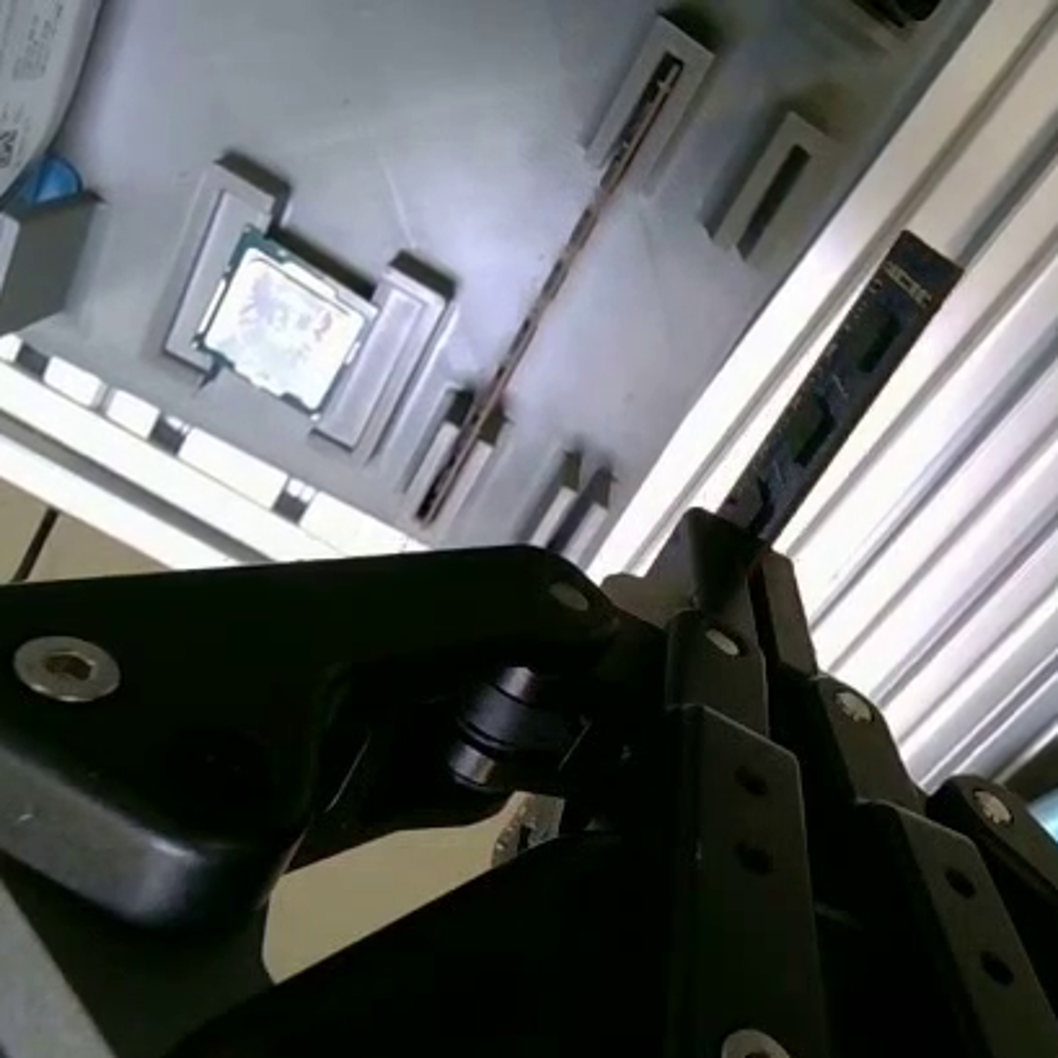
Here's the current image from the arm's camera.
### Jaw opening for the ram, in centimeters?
1.0

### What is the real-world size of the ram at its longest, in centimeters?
4.6

